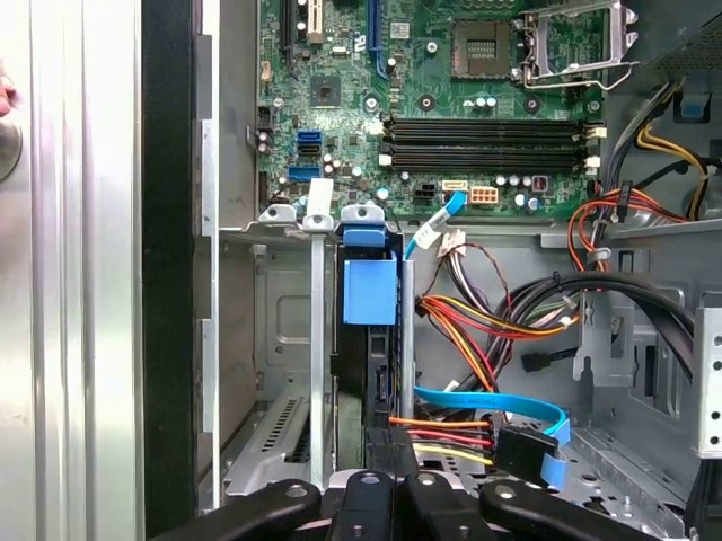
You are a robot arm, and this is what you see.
Question: Is it the spot at pixel (x=214, y=387) or the spot at pixel (x=343, y=160) that's closer to the camera? Tell me briefly.
Answer: The closer one is the spot at pixel (x=214, y=387).

Question: Depth of the spot at pixel (x=240, y=107) from the viewer? Tell me briefly.
Answer: 28.8 centimetres from the camera.

Question: Report the depth value at the spot at pixel (x=538, y=25). Tell me briefly.
Answer: 31.0 centimetres.

